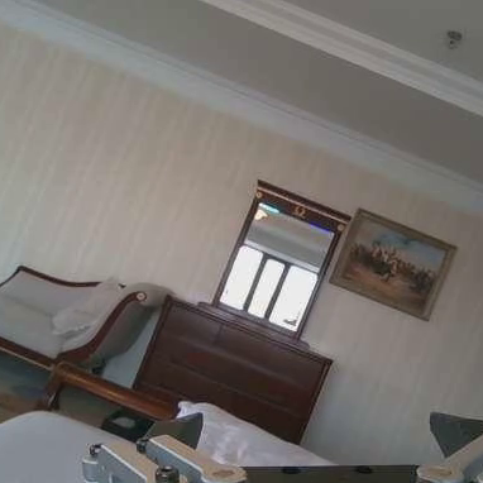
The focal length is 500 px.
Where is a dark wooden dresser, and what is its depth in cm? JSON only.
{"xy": [205, 355], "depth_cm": 320.7}
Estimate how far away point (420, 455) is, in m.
3.68
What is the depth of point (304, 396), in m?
3.23
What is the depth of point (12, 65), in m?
3.60
